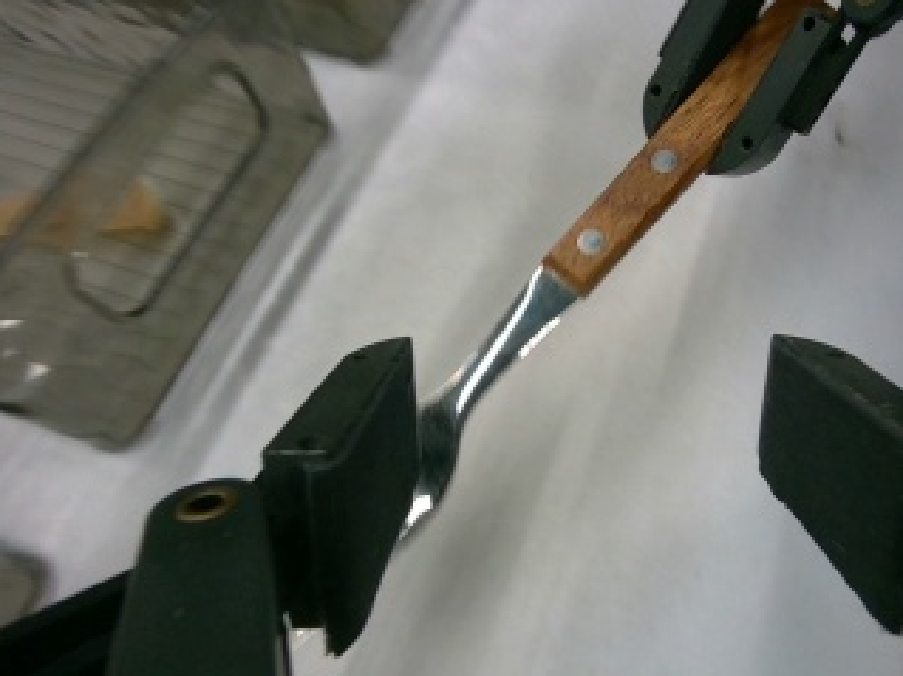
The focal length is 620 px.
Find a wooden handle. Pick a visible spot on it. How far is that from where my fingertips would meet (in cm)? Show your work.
Where the fingertips would meet: pixel (595, 378), depth ≈ 11.4 cm
Wooden handle: pixel (666, 165), depth ≈ 14.3 cm
Forward = object depth − fingertip depth = 14.3 − 11.4 = 2.9 cm
Right of the fingertips ≈ 1.9 cm
Down from the fingertips ≈ -4.8 cm
Distance = √(forward² + right² + down²) = √(2.9² + 1.9² + (-4.8)²) = 5.9 cm
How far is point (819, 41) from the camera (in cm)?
13.1
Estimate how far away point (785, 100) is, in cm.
13.7
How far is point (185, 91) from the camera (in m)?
0.176
